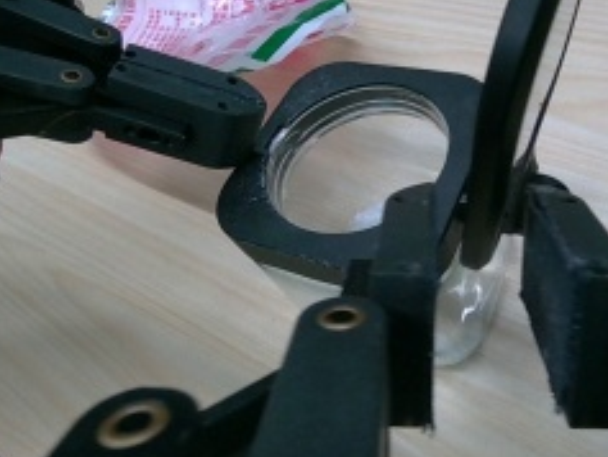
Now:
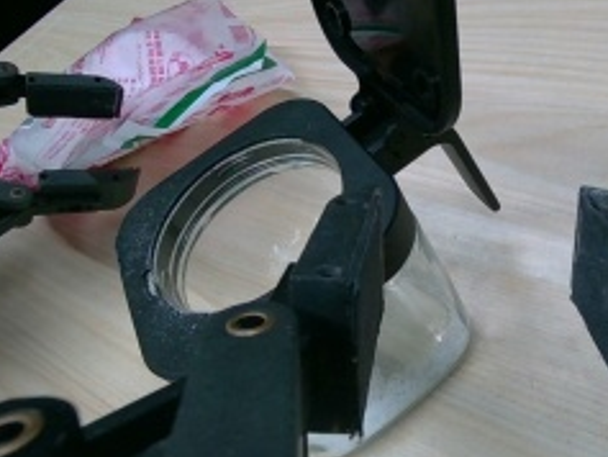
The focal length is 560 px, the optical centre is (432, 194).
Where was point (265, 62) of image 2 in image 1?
[346, 7]
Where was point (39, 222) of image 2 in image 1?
[89, 150]
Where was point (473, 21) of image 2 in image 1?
out of view
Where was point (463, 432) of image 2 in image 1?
hidden
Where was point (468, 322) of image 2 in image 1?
hidden
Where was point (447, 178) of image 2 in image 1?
hidden
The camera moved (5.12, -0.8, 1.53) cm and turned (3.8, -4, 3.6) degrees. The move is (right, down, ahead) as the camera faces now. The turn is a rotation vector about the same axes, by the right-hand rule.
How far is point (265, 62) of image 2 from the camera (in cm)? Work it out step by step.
In image 1: (346, 7)
Lens distortion: small
Without the rotation = (346, 7) rotated by (-3.8, 4, -3.6) degrees = (377, 53)
Parallax in x = 377 - 265 = 112 px
Pixels from centre = 377 - 432 = -55 px
Depth = (focal length * move right - pixels from centre * move ahead) / parallax = (560 * 5.12 - (-55) * 1.53) / 112 = (2867.2 - (-84.15)) / 112 = 2951.35 / 112 = 26.4 cm
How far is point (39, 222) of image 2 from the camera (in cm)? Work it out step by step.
In image 1: (89, 150)
Lens distortion: small
Without the rotation = (89, 150) rotated by (-3.8, 4, -3.6) degrees = (140, 208)
Parallax in x = 140 - 39 = 101 px
Pixels from centre = 140 - 432 = -292 px
Depth = (focal length * move right - pixels from centre * move ahead) / parallax = (560 * 5.12 - (-292) * 1.53) / 101 = (2867.2 - (-446.76)) / 101 = 3313.96 / 101 = 32.8 cm
